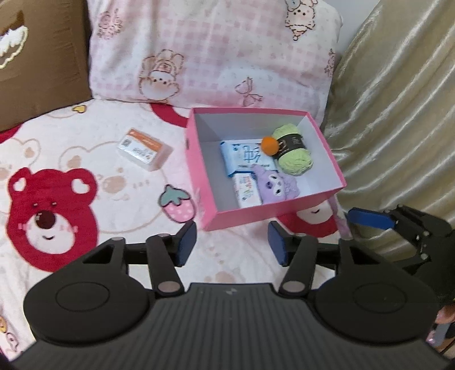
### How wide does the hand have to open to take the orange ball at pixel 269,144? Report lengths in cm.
roughly 4.2cm

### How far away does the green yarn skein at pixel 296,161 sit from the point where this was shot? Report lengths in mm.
roughly 446mm

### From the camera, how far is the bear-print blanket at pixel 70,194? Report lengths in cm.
roughly 32.5cm

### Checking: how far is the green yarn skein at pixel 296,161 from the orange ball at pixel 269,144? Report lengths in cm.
roughly 6.9cm

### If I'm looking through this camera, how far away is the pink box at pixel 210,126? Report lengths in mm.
roughly 432mm

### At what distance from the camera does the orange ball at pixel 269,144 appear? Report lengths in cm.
roughly 45.7cm

